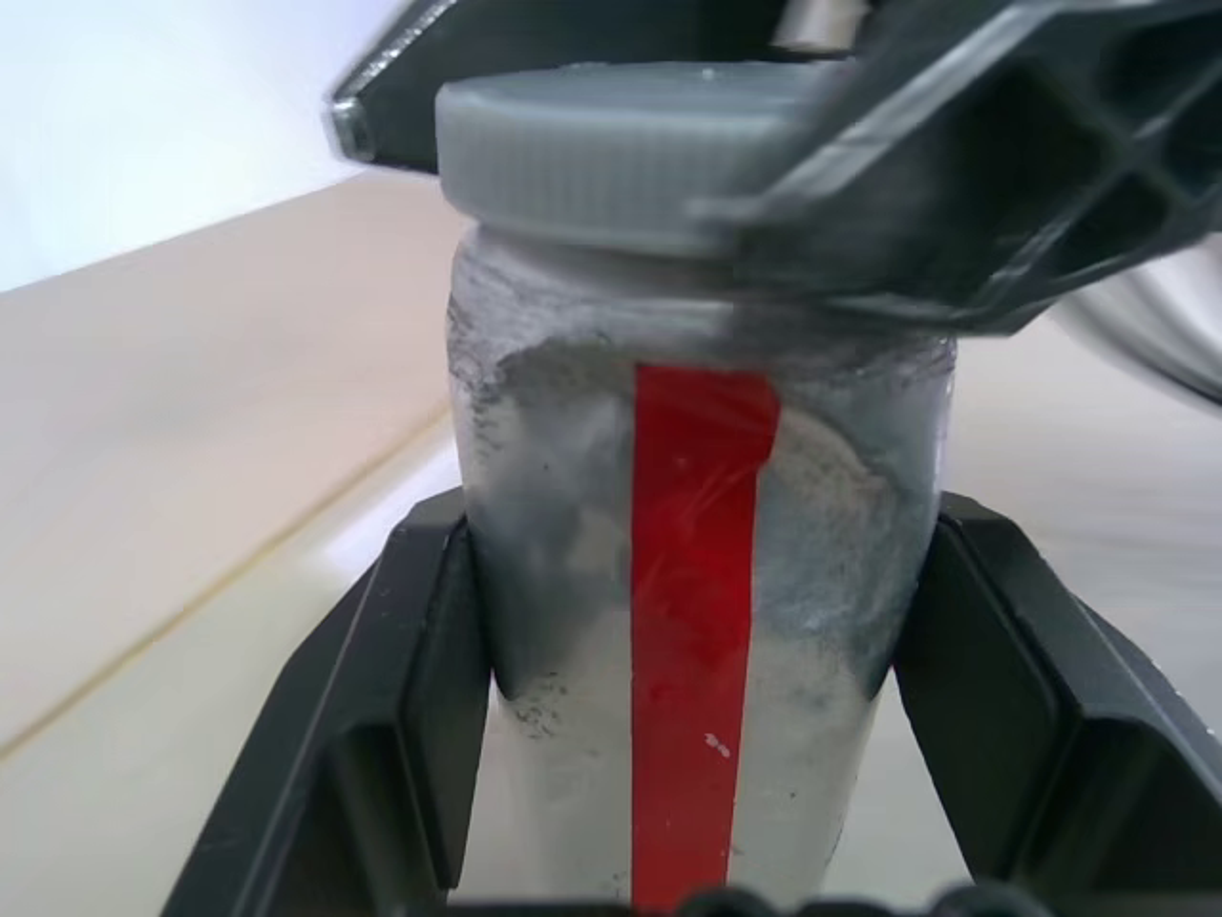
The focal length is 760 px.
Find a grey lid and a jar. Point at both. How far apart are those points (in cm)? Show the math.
Grey lid: at (613, 159), depth ≈ 5.6 cm
Jar: at (697, 631), depth ≈ 7.1 cm
Difference across the image ≈ 4.0 cm
Depth difference = 7.1 - 5.6 = 1.5 cm
Total distance = √(difference across the image² + depth difference²) = √(4.0² + 1.5²) = 4.3 cm
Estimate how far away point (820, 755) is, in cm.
8.3
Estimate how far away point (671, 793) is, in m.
0.083
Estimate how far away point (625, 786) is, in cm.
8.4
